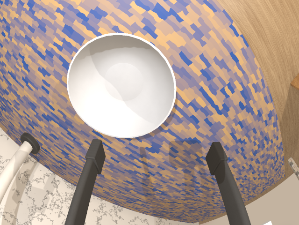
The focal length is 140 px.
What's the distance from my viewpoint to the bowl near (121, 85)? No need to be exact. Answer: That's 249 mm.
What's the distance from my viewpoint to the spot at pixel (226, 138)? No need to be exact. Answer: That's 316 mm.
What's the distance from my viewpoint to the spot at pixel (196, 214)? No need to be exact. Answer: That's 654 mm.
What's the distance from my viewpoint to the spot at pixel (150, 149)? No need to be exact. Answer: That's 337 mm.
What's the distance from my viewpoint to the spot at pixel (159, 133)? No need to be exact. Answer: That's 310 mm.
